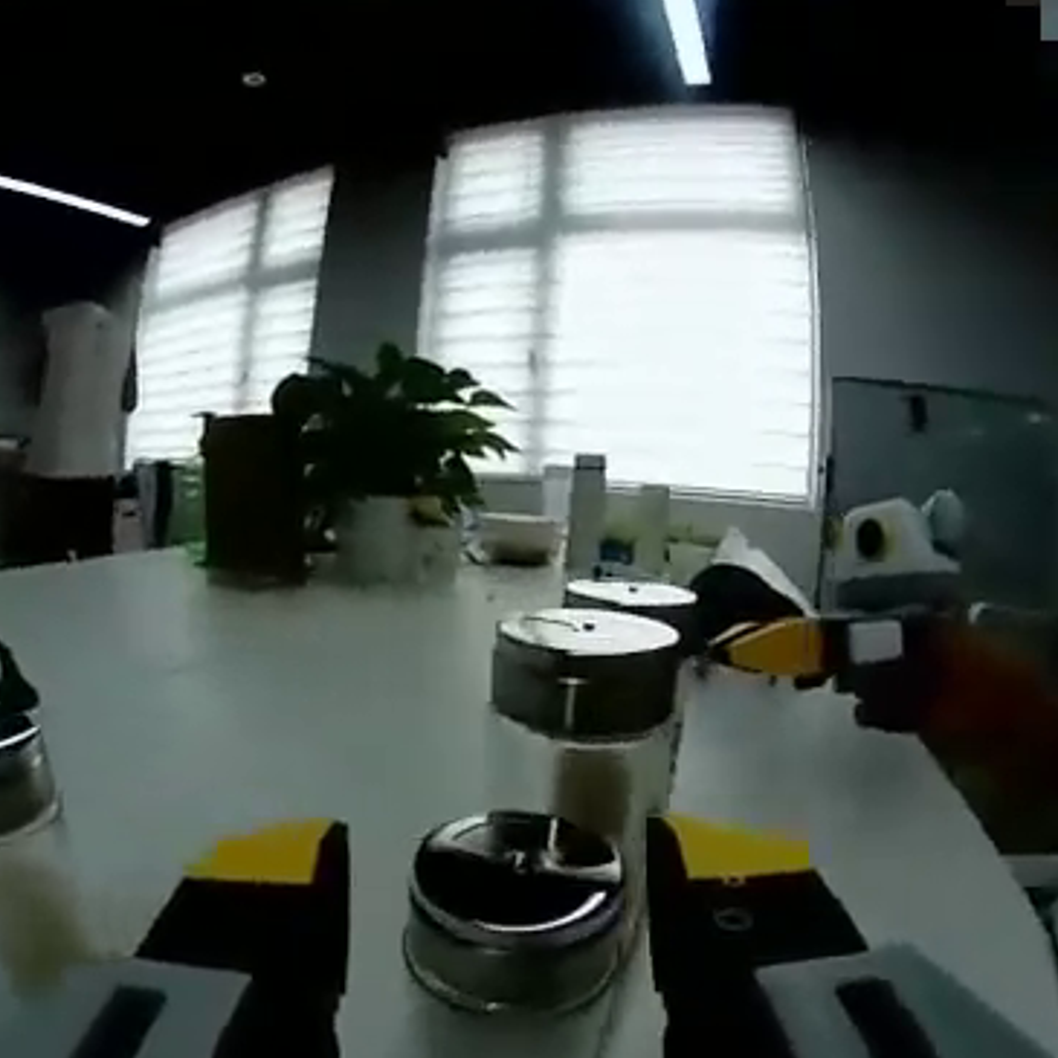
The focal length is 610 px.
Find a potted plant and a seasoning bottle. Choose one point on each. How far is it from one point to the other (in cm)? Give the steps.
Potted plant: pixel (389, 439), depth ≈ 91.0 cm
Seasoning bottle: pixel (514, 894), depth ≈ 10.3 cm
Gap in the image plane ≈ 29.9 cm
Depth gap = 91.0 - 10.3 = 80.7 cm
Total distance = sqrt(gap in the image plane^2 + depth gap^2) = sqrt(29.9^2 + 80.7^2) = 86.1 cm
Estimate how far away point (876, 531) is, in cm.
33.2
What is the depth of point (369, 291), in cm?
280.9
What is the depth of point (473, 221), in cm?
261.8
